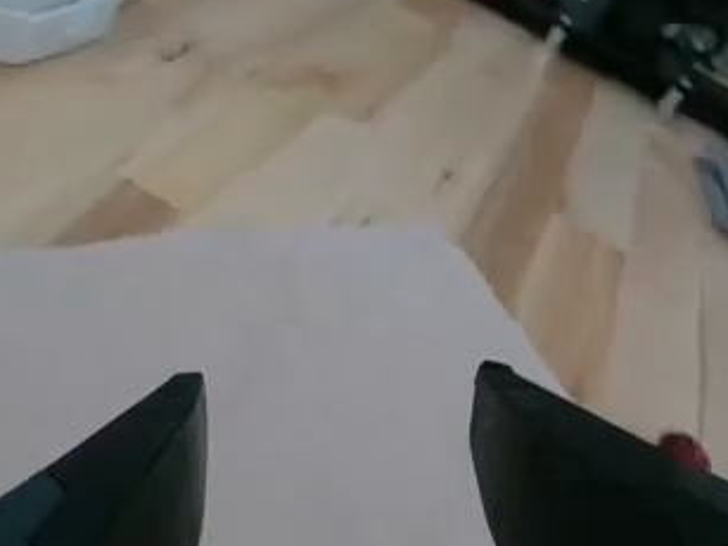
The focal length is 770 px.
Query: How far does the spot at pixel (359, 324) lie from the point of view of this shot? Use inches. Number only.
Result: 11.6
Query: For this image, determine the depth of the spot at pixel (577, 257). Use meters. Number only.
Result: 0.410
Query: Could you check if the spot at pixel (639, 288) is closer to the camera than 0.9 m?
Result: yes
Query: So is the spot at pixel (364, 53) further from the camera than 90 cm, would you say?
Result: no
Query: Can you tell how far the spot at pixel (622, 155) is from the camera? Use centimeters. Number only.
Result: 55.1
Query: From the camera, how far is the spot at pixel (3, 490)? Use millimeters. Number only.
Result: 186
